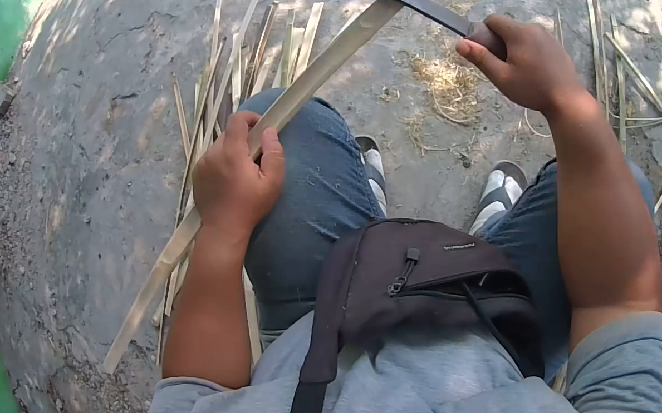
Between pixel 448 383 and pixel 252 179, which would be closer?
pixel 448 383

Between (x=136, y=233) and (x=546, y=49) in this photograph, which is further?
(x=136, y=233)

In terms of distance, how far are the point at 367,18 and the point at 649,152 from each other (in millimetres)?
838

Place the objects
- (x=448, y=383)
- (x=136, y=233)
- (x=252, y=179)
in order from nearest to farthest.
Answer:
(x=448, y=383) < (x=252, y=179) < (x=136, y=233)

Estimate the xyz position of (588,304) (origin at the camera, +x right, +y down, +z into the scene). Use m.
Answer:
(0.249, 0.102, 0.256)

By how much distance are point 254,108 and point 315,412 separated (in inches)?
12.84

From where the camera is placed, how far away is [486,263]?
302mm

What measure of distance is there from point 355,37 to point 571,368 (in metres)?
0.395

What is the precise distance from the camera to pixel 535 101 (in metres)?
0.278

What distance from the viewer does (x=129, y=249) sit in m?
0.815

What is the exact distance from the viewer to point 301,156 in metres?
0.366

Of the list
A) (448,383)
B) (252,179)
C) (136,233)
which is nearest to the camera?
(448,383)

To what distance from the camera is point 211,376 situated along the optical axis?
11.77 inches

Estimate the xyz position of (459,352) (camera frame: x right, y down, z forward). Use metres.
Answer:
(0.112, 0.135, 0.275)

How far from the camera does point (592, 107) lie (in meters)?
0.248

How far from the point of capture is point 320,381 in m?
0.213

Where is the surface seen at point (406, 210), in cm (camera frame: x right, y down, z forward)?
(16.4, 1.0, 73.8)

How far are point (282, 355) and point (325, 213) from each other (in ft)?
0.536

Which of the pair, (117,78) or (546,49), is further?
(117,78)

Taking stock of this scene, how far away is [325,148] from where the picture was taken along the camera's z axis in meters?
0.381

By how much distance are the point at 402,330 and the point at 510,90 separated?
253mm

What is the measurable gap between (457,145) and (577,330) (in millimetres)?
530

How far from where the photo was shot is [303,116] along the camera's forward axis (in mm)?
370
